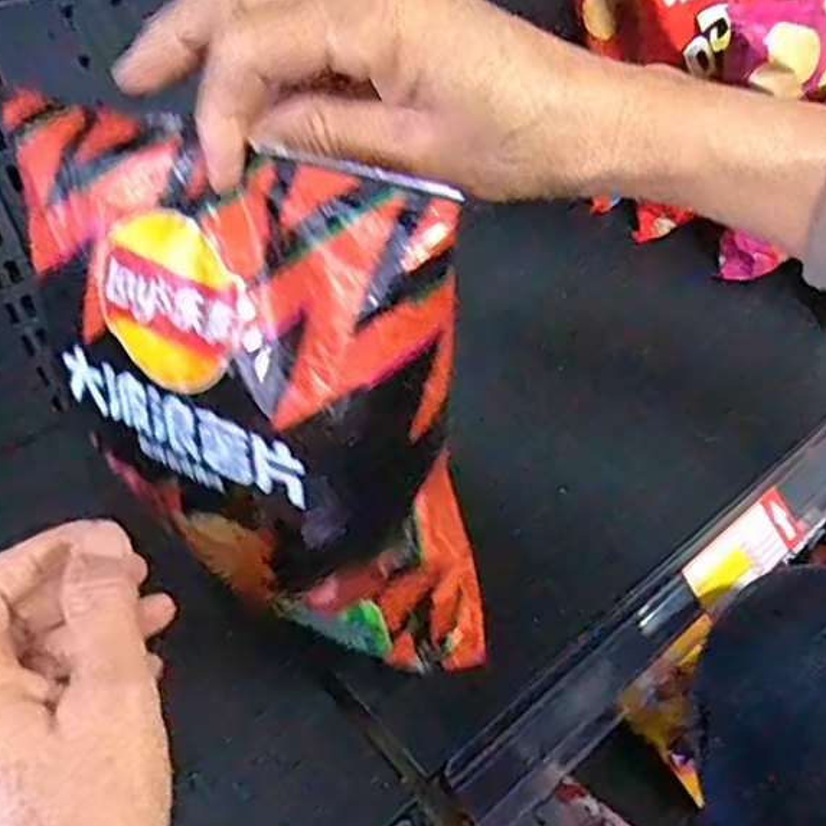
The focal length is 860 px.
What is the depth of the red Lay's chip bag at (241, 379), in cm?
35.1
